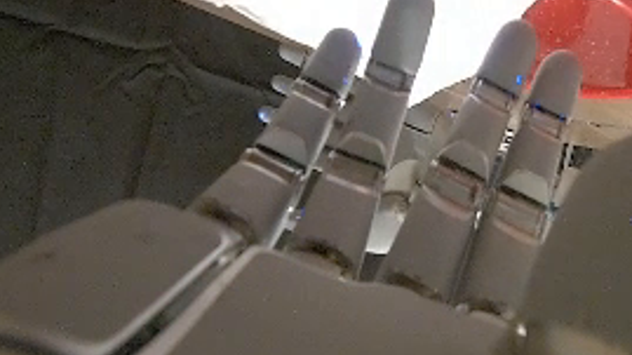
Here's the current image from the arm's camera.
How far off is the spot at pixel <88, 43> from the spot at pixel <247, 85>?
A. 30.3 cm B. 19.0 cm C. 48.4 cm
B.
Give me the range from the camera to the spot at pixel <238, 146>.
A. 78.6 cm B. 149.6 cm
A.
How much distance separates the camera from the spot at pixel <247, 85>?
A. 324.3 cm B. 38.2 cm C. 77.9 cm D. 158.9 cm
C.
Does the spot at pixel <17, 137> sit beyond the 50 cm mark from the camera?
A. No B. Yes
B.
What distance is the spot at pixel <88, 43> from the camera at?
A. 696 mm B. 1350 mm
A.
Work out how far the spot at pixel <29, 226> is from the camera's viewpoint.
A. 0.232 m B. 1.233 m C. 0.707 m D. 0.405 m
C.
